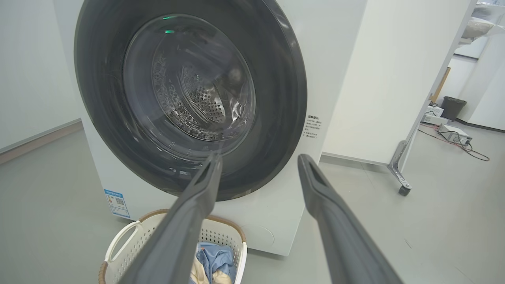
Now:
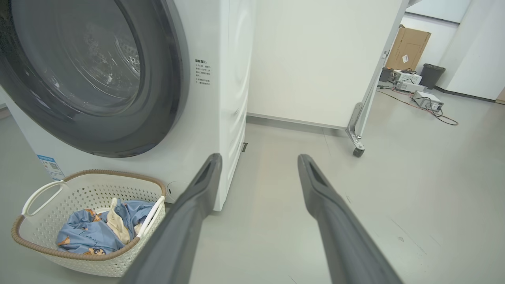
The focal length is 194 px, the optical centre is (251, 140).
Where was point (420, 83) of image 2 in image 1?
[442, 115]
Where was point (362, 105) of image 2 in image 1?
[406, 143]
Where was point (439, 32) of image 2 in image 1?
[458, 66]
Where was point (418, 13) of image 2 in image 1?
hidden
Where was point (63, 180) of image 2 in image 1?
[139, 221]
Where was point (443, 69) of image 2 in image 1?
[464, 102]
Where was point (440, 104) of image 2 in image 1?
[468, 138]
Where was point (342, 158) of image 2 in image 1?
[388, 196]
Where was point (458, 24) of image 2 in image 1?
[477, 59]
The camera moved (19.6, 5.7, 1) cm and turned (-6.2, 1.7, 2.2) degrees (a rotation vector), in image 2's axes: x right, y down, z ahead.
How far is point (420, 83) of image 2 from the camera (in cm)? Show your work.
Same point in image 1: (442, 115)
Lens distortion: too large to triangulate
Depth: about 248.1 cm
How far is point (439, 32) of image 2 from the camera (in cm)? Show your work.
Same point in image 1: (458, 66)
Lens distortion: too large to triangulate
Depth: about 231.2 cm
